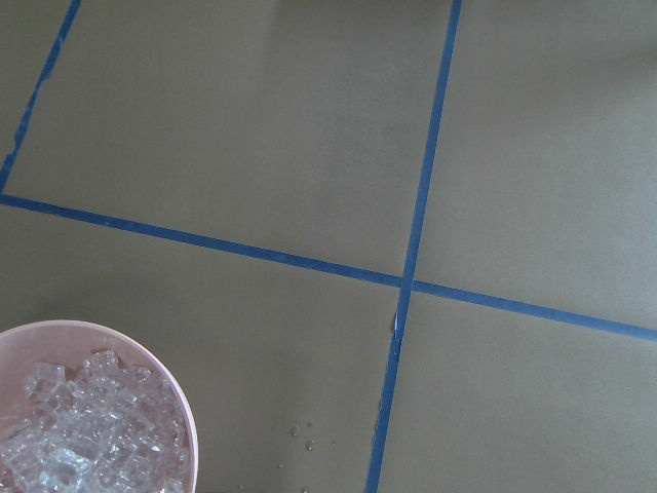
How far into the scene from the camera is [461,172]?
0.47m

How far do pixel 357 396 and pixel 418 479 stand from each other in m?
0.08

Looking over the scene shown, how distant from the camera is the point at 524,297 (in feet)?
1.46

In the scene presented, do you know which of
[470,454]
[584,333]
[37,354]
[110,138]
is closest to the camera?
[37,354]

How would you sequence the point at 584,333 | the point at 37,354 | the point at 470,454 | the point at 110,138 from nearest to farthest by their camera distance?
the point at 37,354, the point at 470,454, the point at 584,333, the point at 110,138

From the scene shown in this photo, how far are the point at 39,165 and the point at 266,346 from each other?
0.936 feet

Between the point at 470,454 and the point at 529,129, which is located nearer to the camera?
the point at 470,454

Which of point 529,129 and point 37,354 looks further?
point 529,129

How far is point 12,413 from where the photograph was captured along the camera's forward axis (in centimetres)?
38.5

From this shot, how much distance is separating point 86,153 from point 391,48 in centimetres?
33.0

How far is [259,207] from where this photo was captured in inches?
18.09

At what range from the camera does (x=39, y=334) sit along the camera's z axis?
0.35 m

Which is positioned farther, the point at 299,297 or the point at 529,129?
the point at 529,129

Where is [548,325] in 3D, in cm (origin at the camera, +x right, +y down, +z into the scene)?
(20.3, 7.4, 44.0)

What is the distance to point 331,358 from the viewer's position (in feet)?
1.40

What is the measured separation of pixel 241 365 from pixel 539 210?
0.32 metres

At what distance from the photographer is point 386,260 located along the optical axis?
0.45 metres

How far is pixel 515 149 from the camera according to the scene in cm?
48.2

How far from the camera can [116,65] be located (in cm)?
49.3

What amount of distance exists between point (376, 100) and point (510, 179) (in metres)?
0.16

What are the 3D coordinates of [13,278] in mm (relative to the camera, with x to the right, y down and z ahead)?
(-291, 31, 436)

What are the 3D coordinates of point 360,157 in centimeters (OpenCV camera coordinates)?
(3.1, -8.7, 47.5)

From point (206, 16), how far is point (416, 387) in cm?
43.6
